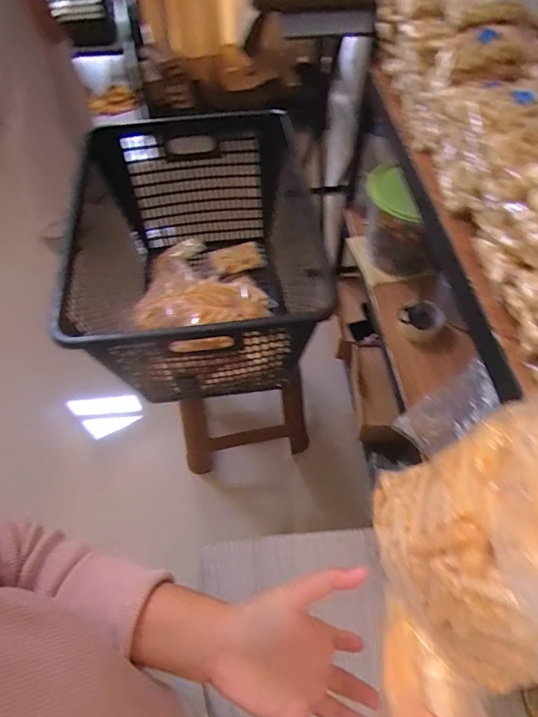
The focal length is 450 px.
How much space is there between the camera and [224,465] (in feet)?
4.578

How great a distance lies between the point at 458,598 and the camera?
346 mm

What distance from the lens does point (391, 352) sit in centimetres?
102.0

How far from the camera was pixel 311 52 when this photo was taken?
224.4 cm

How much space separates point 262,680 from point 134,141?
107.3cm

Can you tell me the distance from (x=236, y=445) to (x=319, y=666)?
3.423 ft

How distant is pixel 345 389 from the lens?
5.061ft

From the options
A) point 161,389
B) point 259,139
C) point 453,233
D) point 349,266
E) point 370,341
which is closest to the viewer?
point 453,233

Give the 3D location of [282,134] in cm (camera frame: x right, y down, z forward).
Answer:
(3.2, -52.6, 106.5)

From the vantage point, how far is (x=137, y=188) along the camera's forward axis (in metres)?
1.076

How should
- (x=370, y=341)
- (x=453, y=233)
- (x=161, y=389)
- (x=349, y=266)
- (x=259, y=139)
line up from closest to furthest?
(x=453, y=233)
(x=161, y=389)
(x=259, y=139)
(x=370, y=341)
(x=349, y=266)

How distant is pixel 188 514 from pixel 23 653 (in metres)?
1.240

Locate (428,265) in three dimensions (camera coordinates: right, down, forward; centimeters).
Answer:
(38.0, -22.1, 108.3)

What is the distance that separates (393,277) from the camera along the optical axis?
3.724 ft

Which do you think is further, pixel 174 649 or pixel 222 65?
pixel 222 65

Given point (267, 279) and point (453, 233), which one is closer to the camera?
point (453, 233)

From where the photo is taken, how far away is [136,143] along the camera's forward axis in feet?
3.439

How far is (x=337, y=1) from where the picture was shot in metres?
1.141

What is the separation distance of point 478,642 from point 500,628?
0.041 m

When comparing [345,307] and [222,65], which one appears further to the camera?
[222,65]

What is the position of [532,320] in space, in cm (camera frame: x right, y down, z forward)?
(28.8, -4.2, 49.6)

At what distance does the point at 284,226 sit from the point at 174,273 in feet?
1.208

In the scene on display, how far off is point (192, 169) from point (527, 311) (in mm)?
819
